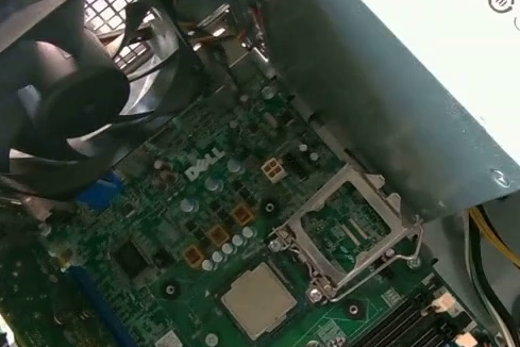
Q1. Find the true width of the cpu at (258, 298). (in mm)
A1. About 33 millimetres.

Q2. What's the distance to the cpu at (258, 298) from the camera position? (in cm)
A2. Around 23.5 centimetres.

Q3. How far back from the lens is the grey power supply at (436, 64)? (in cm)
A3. Looks like 10.8 centimetres.

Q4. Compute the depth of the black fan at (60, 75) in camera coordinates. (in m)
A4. 0.144 metres.

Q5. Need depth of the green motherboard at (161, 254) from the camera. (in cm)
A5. Approximately 24.9 centimetres.

